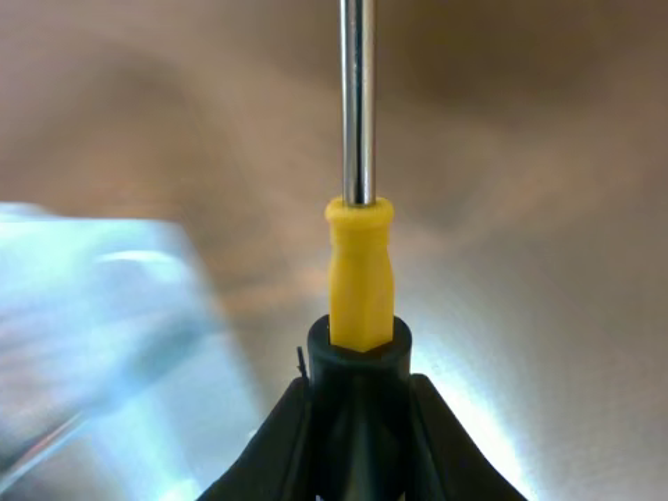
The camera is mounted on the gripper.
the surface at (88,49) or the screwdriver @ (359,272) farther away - the surface at (88,49)
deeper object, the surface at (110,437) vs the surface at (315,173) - the surface at (110,437)
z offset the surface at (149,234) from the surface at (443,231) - 3.6 cm
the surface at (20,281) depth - 27.8 cm
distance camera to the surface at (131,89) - 24.8 cm
